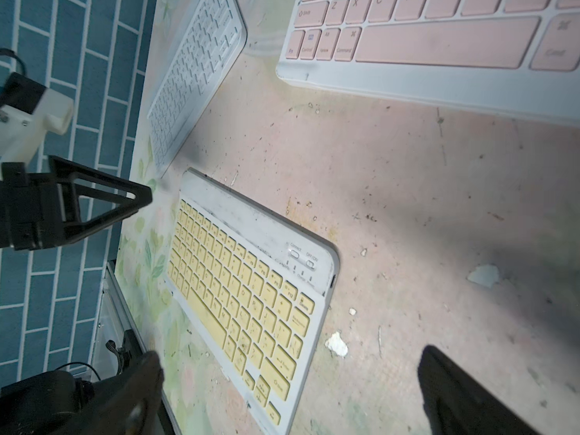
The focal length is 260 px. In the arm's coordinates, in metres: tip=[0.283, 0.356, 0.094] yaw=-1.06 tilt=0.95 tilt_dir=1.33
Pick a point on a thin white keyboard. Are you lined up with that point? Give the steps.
Thin white keyboard: at (214, 39)
Going straight down, the gripper lands at: (386, 317)
Offset right in the picture ≈ -0.192 m
Offset up in the picture ≈ 0.262 m
Picture right, in the arm's axes = (cos(yaw), sin(yaw)) = (cos(-1.06), sin(-1.06)) = (0.489, -0.872)
Picture up, in the arm's axes = (-sin(yaw), cos(yaw)) = (0.872, 0.489)
Move = offset right × picture right + offset up × picture up = -0.192 × (0.489, -0.872) + 0.262 × (0.872, 0.489) = (0.135, 0.296) m
Goal = tip + move = (0.283, 0.356) + (0.135, 0.296) = (0.418, 0.652) m
Distance to move = √(0.135² + 0.296²) = 0.325 m
Lined up (within 0.02 m)? 0.325 ≥ 0.02, so no
